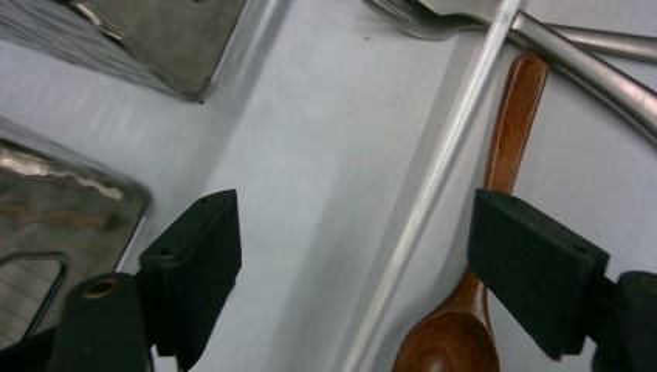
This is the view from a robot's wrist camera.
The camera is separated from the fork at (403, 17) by 0.16 m.
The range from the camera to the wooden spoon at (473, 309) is 0.13 m.
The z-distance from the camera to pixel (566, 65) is 0.15 m.
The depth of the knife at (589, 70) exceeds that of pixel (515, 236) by 0.06 m.
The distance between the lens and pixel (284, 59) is 0.17 m.
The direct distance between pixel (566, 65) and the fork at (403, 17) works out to 0.08 m.
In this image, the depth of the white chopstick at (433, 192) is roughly 0.15 m.
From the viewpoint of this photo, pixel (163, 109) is 0.17 m away.
